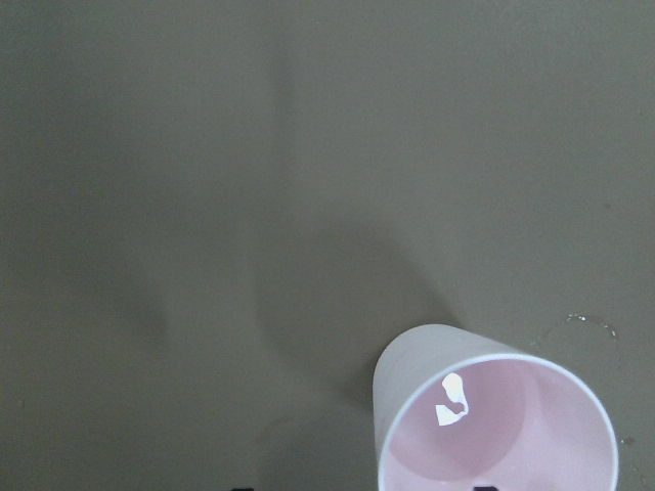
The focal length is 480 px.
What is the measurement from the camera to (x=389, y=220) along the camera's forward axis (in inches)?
8.85

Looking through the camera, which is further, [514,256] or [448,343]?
[514,256]

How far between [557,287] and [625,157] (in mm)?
71

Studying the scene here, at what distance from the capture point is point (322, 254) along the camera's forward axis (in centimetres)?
22.4

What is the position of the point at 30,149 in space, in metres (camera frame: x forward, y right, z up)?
(0.214, -0.134, 0.045)

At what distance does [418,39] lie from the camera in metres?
0.219

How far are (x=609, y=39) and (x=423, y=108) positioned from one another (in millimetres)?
95

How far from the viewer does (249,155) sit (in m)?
0.219

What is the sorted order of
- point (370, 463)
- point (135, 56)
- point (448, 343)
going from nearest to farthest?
point (448, 343) < point (135, 56) < point (370, 463)

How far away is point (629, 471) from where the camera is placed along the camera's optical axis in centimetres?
24.1

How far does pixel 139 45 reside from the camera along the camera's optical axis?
0.213 meters

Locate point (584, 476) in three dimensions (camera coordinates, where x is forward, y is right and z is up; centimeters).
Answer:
(18.2, 9.9, -8.8)

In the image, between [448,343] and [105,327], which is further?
[105,327]

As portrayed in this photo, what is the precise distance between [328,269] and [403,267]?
36 mm

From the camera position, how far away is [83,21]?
0.694ft

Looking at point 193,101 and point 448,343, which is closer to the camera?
point 448,343

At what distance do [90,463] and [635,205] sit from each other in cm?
29.0

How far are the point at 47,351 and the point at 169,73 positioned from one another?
0.461 feet

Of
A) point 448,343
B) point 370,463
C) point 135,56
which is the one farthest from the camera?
point 370,463

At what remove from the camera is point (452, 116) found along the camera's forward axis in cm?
22.3

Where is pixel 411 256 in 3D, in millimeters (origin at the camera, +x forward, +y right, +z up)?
(227, 40, -4)

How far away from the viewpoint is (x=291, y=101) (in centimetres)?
21.9

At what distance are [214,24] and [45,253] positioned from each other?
13.0 centimetres
